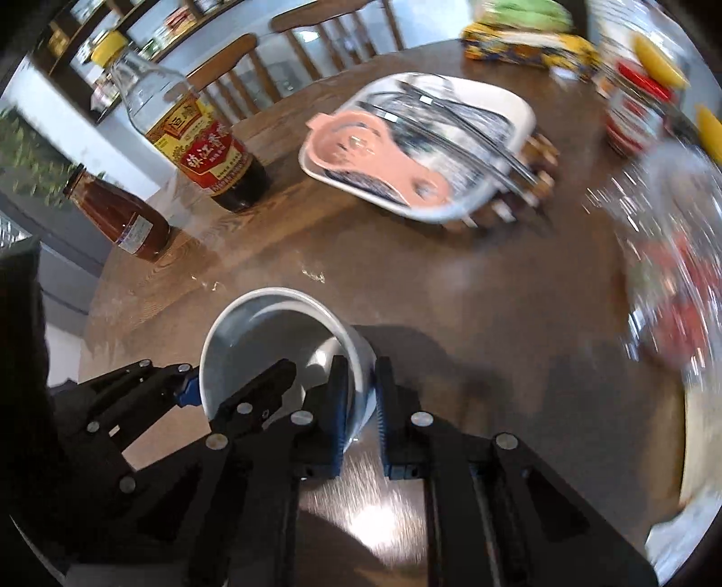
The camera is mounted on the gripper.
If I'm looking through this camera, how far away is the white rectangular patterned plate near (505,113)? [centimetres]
15.0 centimetres
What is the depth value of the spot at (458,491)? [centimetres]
5.0 centimetres
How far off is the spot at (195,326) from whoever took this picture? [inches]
9.1 inches
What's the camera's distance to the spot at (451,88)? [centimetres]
16.8 centimetres
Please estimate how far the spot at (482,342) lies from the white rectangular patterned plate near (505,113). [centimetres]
16.4 centimetres
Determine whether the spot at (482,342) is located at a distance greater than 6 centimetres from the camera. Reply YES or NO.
YES
